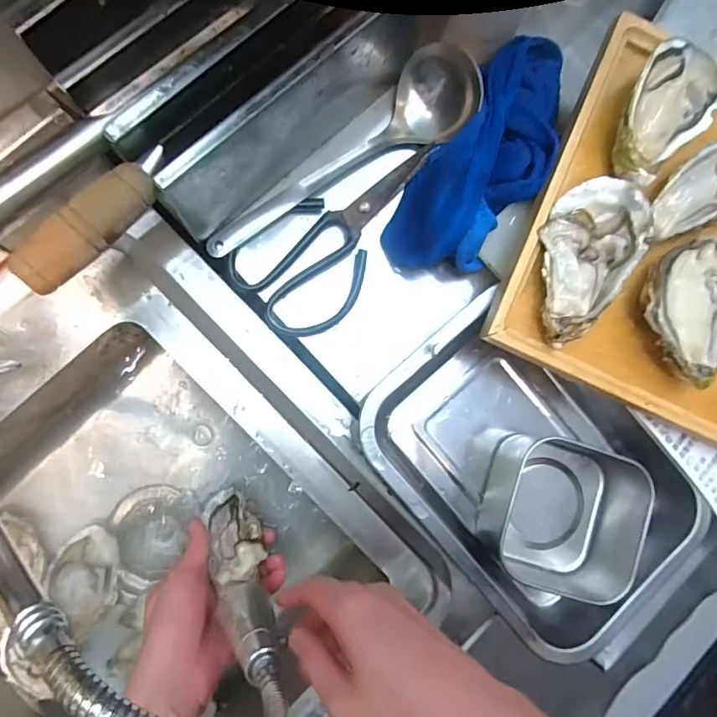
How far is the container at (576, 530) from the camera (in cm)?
38.6
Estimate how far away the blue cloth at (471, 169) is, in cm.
38.2
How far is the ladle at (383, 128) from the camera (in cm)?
37.2
